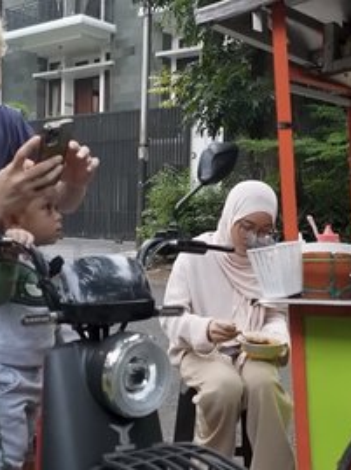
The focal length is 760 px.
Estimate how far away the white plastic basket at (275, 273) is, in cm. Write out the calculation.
Endpoints: (276, 242), (276, 299)
Actual span ≈ 19.3 cm
Apparent span = 299 − 242 = 57 px
Distance from the camera = focal length × actual span / apparent span = 760 × 19.3 / 57 = 257.3 cm
